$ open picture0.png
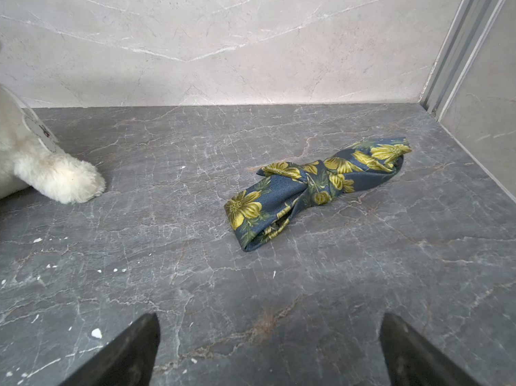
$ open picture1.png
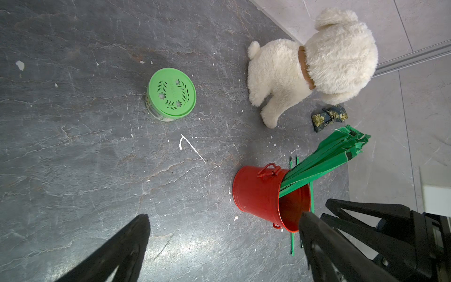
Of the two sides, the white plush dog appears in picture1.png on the right.
